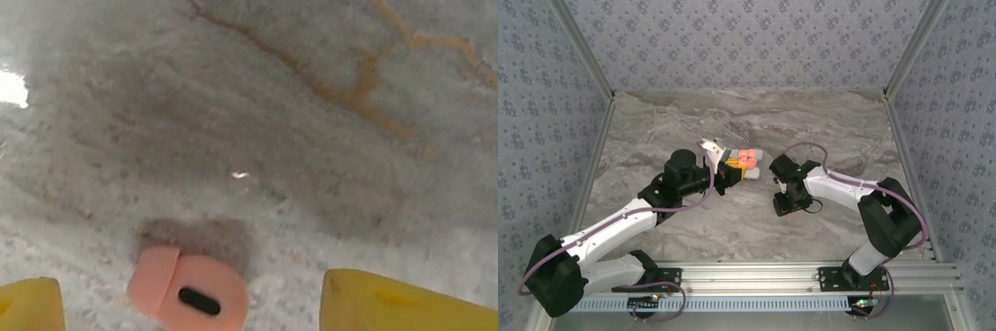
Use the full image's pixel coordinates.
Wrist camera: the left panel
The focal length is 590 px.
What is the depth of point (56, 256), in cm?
11.1
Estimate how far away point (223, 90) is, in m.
0.097
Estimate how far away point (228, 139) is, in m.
0.101
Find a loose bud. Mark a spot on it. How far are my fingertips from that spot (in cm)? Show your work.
Where the fingertips would meet: at (192, 301), depth ~ 9.3 cm
Loose bud: at (187, 304), depth ~ 10.7 cm
Ahead = object depth - fingertip depth = 10.7 - 9.3 = 1.4 cm
Right of the fingertips ~ -0.1 cm
Down from the fingertips ~ 0.6 cm
Straight-line distance = sqrt(ahead**2 + right**2 + down**2) = sqrt(1.4**2 + (-0.1)**2 + 0.6**2) = 1.5 cm
